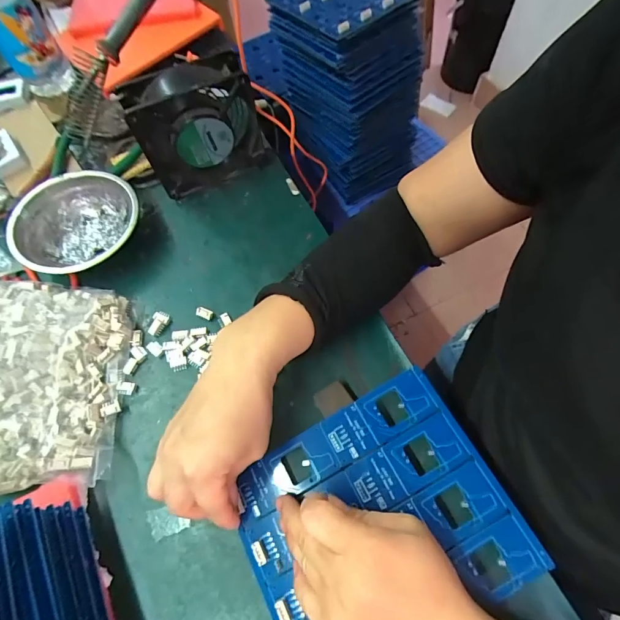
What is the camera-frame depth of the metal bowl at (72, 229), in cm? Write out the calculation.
Edge pixels: (7, 222), (137, 222)
Real size parallel to the image plane ≈ 13.9 cm
Size in pixels = 137 − 7 = 130 px
Focal length ≈ 380 px
Distance from the camera = focal length × real size ÷ size in pixels = 380 × 13.9 ÷ 130 = 40.6 cm
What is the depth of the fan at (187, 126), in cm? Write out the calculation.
Edge pixels: (131, 132), (249, 79)
Real size parallel to the image plane ≈ 13.7 cm
Size in pixels = √((249 − 131)² + (132 − 79)²) = 129 px
Distance from the camera = focal length × real size ÷ size in pixels = 380 × 13.7 ÷ 129 = 40.4 cm
